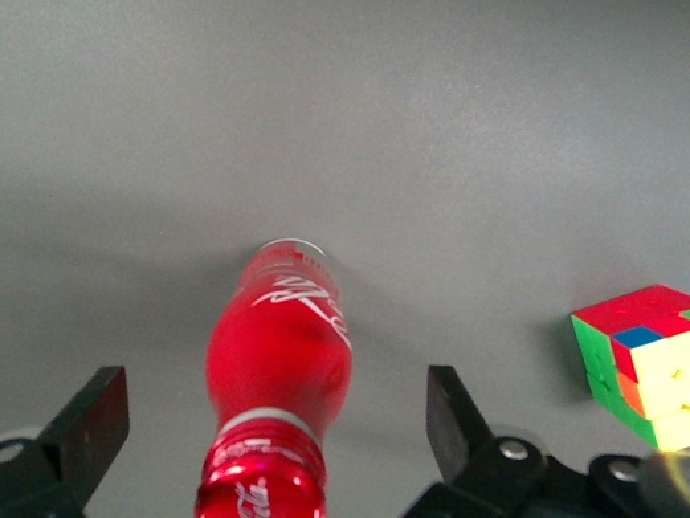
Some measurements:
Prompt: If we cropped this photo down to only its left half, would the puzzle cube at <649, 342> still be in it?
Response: no

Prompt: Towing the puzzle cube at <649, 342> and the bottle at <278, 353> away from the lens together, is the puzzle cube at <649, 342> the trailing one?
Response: no

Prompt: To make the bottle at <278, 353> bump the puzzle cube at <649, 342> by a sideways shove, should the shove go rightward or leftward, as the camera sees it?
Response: rightward

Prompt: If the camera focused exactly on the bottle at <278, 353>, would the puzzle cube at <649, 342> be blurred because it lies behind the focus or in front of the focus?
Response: behind the focus

